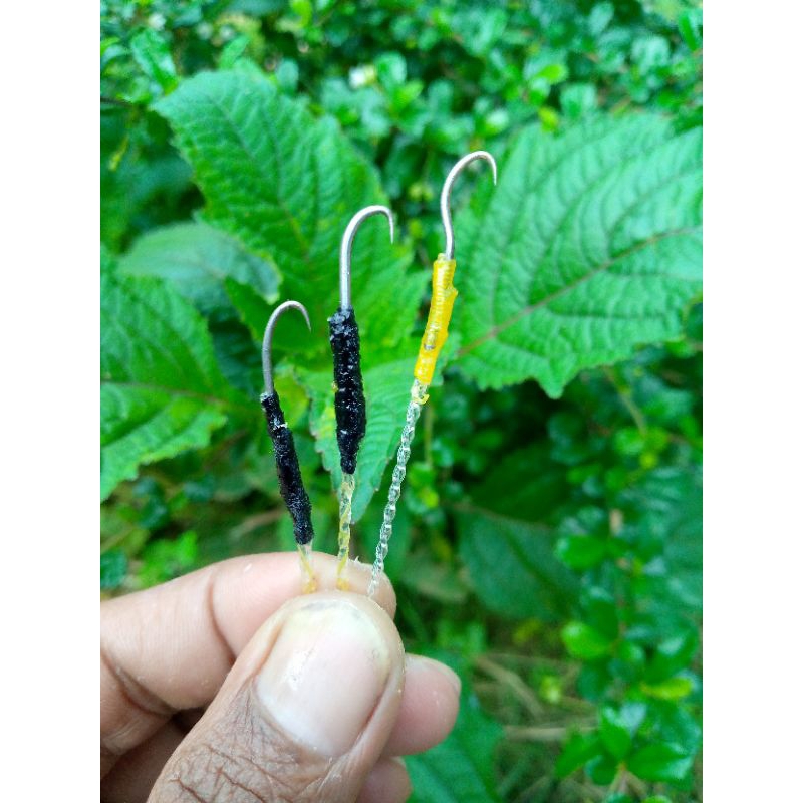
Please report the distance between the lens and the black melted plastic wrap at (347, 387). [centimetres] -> 14.0 centimetres
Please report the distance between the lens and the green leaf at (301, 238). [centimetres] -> 19.7 centimetres
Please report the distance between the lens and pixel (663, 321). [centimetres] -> 18.1 centimetres
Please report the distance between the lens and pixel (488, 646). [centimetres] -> 25.4 centimetres
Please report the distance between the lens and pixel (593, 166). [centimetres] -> 19.2 centimetres
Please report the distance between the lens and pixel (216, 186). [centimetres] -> 18.9 centimetres
